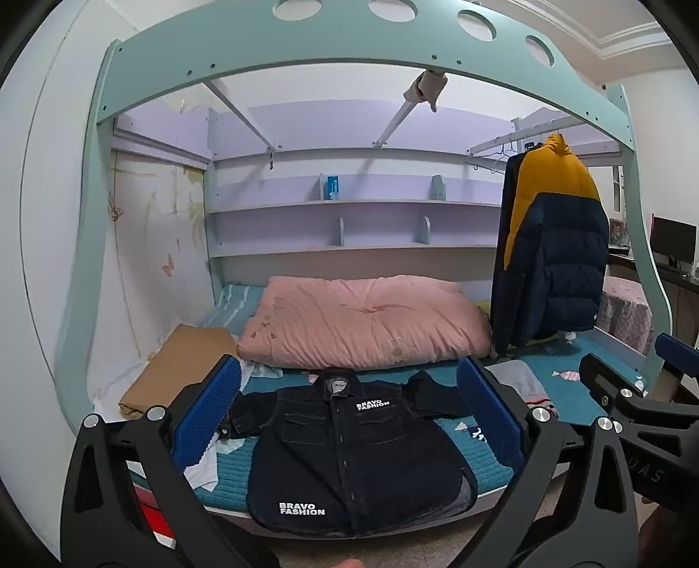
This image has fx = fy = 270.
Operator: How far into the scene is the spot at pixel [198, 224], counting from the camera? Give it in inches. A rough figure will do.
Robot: 46
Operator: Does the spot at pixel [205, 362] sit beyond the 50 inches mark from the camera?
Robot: No.
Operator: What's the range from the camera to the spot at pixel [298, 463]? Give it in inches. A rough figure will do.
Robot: 20
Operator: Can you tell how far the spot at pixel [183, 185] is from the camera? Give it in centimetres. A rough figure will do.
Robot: 100
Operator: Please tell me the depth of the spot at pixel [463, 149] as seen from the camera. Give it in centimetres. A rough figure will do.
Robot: 131
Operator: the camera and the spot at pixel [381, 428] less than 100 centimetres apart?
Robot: Yes.
